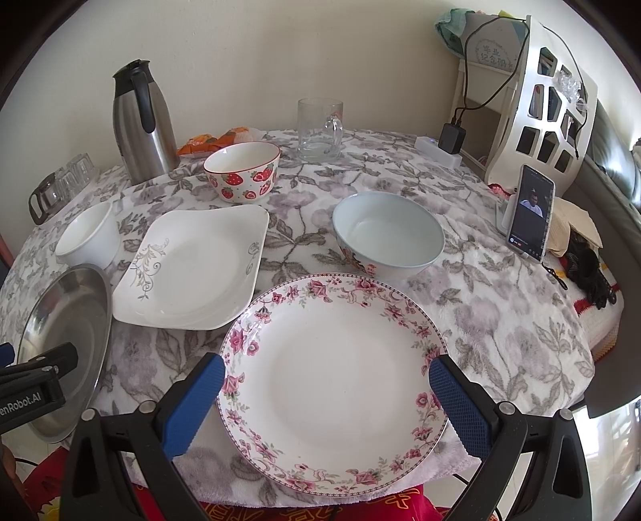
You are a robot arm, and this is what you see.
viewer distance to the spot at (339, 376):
7.4 in
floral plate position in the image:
(332, 380)
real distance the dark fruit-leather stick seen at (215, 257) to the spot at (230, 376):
Can't see any dark fruit-leather stick
